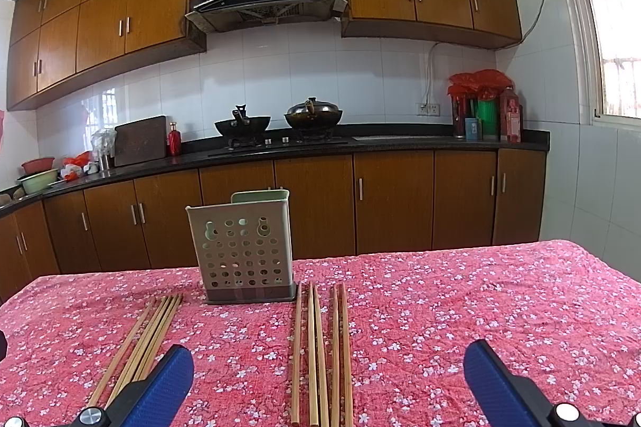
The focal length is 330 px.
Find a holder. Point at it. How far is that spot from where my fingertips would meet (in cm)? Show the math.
Where the fingertips would meet: pixel (332, 341), depth ≈ 12.9 cm
Holder: pixel (245, 249), depth ≈ 42.3 cm
Forward = object depth - fingertip depth = 42.3 - 12.9 = 29.4 cm
Right of the fingertips ≈ -11.2 cm
Down from the fingertips ≈ -3.9 cm
Distance = √(forward² + right² + down²) = √(29.4² + (-11.2)² + (-3.9)²) = 31.7 cm
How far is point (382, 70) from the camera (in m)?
1.917
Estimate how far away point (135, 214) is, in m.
1.545
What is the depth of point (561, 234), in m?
1.556
